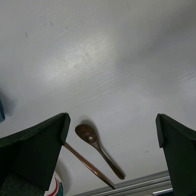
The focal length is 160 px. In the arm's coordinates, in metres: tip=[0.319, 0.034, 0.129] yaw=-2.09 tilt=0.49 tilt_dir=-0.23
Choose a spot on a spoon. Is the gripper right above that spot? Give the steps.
Spoon: at (98, 149)
Spot straight below the gripper: (126, 80)
Gap right in the image ≈ -0.049 m
Gap up in the image ≈ -0.141 m
Image right, in the arm's axes = (cos(yaw), sin(yaw)) = (cos(-2.09), sin(-2.09)) = (-0.496, -0.868)
Image up, in the arm's axes = (-sin(yaw), cos(yaw)) = (0.868, -0.496)
Move = gap right * image right + gap up * image up = -0.049 * (-0.496, -0.868) + (-0.141) * (0.868, -0.496) = (-0.098, 0.112) m
Goal = tip + move = (0.319, 0.034) + (-0.098, 0.112) = (0.221, 0.146) m
Distance to move = sqrt((-0.098)^2 + 0.112^2) = 0.149 m
Lined up (within 0.02 m)? 0.149 >= 0.02, so no
